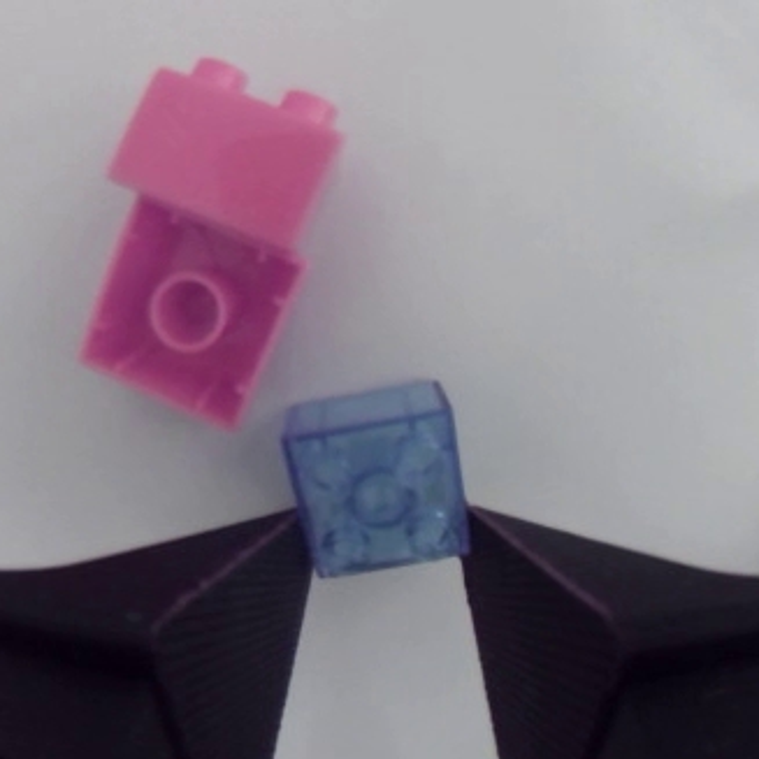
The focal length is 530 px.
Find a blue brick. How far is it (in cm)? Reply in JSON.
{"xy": [377, 476], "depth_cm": 9.5}
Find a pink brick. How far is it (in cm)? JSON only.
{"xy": [205, 279], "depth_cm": 8.1}
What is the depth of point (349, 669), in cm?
12.9
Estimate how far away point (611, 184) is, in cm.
10.6
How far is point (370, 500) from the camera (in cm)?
9.5
